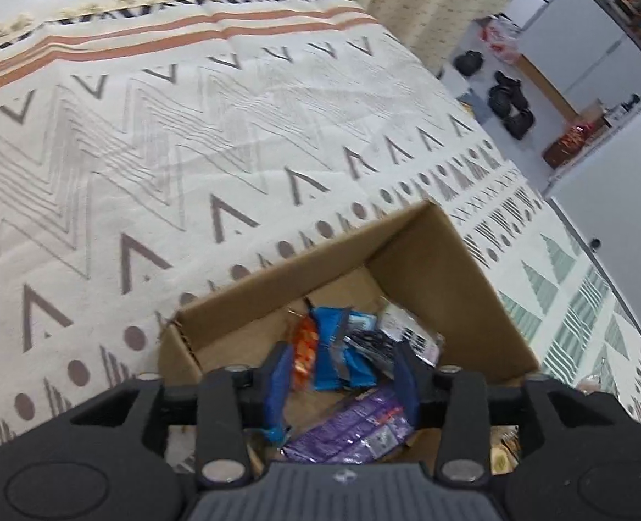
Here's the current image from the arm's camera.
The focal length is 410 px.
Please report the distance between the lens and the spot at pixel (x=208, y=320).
Roughly 20.0 centimetres from the viewpoint.
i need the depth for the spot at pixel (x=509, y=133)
That's 163.1 centimetres.
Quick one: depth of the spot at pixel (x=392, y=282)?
Maybe 32.7 centimetres.
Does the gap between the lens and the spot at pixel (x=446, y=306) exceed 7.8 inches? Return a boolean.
True
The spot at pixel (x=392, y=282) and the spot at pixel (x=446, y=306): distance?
Estimated: 5.1 centimetres.
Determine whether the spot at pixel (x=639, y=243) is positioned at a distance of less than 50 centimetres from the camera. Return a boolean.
False
